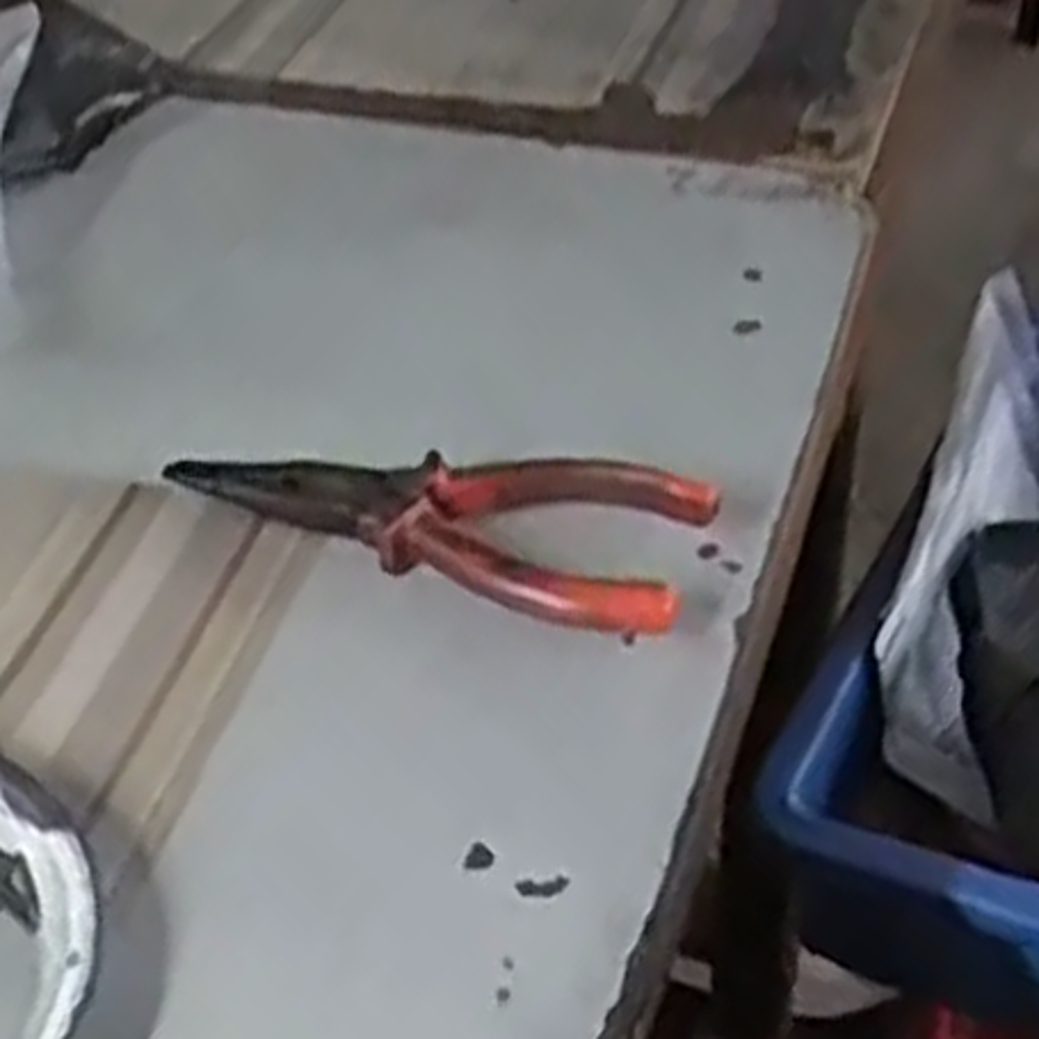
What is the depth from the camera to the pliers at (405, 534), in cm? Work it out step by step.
Edges: (162, 472), (717, 510)
Actual size across the line of sight ≈ 14.6 cm
Size in the image = √((717 - 162)² + (510 - 472)²) = 556 px
Focal length ≈ 1750 px
Distance = focal length × actual size / size in the image = 1750 × 14.6 / 556 = 46.0 cm
